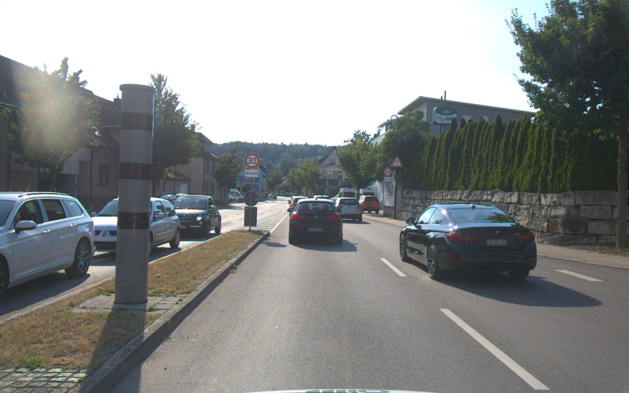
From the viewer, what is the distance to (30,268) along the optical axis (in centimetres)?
774

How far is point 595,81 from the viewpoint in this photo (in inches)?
565

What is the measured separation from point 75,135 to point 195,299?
25.8 metres

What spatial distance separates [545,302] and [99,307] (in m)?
6.25

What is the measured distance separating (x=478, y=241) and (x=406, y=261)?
3.91 metres

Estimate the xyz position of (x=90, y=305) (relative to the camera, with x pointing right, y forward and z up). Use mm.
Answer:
(-2876, 6648, -1348)

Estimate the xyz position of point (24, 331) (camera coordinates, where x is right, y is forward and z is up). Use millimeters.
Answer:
(-2943, 5275, -1310)

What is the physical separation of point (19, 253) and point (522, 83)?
45.5ft

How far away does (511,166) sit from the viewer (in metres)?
22.3

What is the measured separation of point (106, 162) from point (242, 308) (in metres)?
39.9

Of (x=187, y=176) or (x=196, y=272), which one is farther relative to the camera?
(x=187, y=176)

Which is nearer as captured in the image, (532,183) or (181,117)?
(532,183)

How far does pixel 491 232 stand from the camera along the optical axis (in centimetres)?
892

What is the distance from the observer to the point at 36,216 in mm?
8462

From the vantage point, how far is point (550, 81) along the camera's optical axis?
1551cm

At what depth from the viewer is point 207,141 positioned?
75.7 m

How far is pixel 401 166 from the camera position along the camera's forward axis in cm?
3679

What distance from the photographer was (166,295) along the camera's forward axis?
753 cm

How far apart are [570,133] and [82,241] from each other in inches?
517

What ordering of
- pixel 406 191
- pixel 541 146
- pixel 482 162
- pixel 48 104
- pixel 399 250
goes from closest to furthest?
pixel 399 250 → pixel 541 146 → pixel 482 162 → pixel 48 104 → pixel 406 191

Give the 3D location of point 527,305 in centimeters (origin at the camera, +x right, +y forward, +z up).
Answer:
(300, 765, -154)

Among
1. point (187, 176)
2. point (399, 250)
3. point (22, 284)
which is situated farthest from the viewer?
point (187, 176)
